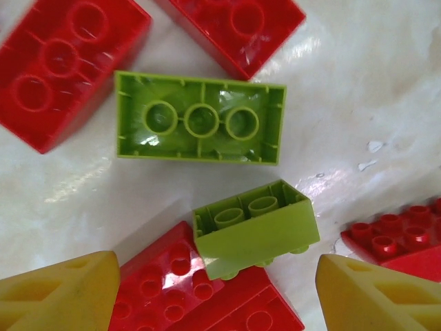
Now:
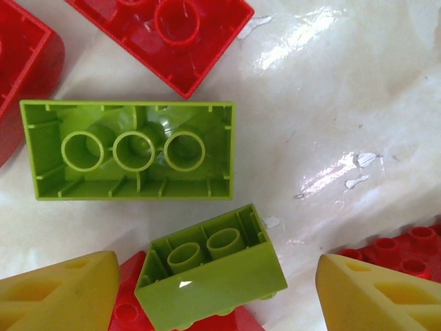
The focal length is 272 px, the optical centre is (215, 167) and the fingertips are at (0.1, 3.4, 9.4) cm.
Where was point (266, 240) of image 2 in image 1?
[304, 198]
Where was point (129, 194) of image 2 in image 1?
[194, 157]
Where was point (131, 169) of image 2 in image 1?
[198, 135]
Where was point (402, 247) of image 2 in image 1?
[403, 220]
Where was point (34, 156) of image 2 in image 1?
[120, 119]
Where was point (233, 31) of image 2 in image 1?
[289, 31]
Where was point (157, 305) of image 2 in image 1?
[211, 252]
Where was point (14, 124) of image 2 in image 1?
[95, 95]
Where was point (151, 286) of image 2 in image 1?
[207, 235]
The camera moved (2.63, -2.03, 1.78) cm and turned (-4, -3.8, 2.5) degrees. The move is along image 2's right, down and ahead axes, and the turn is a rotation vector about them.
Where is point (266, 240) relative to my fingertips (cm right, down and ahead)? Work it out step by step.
Match in image 1: (304, 198)
Lens distortion: small
Without the rotation = (304, 198) rotated by (4, 3.8, -2.5) degrees = (325, 175)
Shift in y = 175 − 240 = -65 px
Pixels from centre = 175 − 167 = 8 px
Depth = (focal length × move down − pixels from centre × move ahead) ÷ shift = (272 × (-2.03) − 8 × 1.78) ÷ (-65) = (-552.16 − 14.24) ÷ (-65) = -566.4 ÷ (-65) = 8.7 cm
Right of the camera = (x − centre x) × depth ÷ focal length = (266 − 215) × 8.7 ÷ 272 = 1.6 cm
Down from the camera = (y − centre y) × depth ÷ focal length = (240 − 167) × 8.7 ÷ 272 = 2.3 cm
Offset = (right, down, depth) − fingertips = (1.6, 2.3, 8.7) − (0.1, 3.4, 9.4) = (1.5, -1.1, -0.7) cm
Is that point where the fingertips would close? maybe
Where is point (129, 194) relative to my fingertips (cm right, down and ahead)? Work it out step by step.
Match in image 1: (194, 157)
Lens distortion: small
Without the rotation = (194, 157) rotated by (4, 3.8, -2.5) degrees = (211, 138)
Shift in x = 211 − 129 = 82 px
Pixels from centre = 211 − 215 = -4 px
Depth = (focal length × move right − pixels from centre × move ahead) ÷ shift = (272 × 2.63 − (-4) × 1.78) ÷ 82 = (715.36 − (-7.12)) ÷ 82 = 722.48 ÷ 82 = 8.8 cm
Right of the camera = (x − centre x) × depth ÷ focal length = (129 − 215) × 8.8 ÷ 272 = -2.8 cm
Down from the camera = (y − centre y) × depth ÷ focal length = (194 − 167) × 8.8 ÷ 272 = 0.9 cm
Offset = (right, down, depth) − fingertips = (-2.8, 0.9, 8.8) − (0.1, 3.4, 9.4) = (-2.9, -2.5, -0.6) cm
Is that point where the fingertips would close? no
